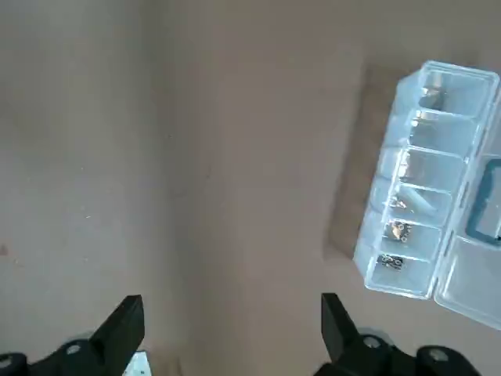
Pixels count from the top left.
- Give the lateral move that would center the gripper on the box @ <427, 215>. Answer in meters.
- It comes to 0.280 meters right.
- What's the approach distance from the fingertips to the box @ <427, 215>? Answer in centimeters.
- The box @ <427, 215> is 31.1 centimeters ahead.
